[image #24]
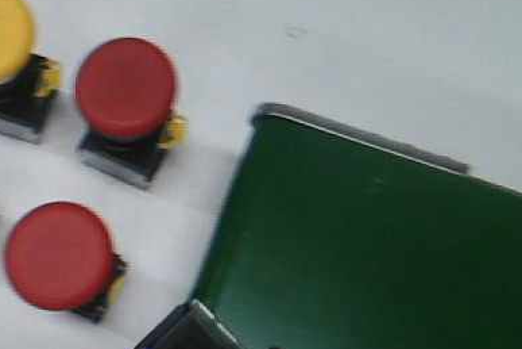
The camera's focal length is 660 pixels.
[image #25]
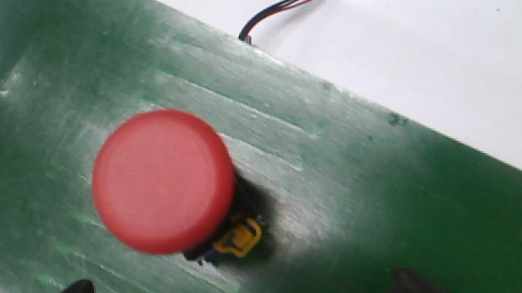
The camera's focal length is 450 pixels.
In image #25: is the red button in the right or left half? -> left
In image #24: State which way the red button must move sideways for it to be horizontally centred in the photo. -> right
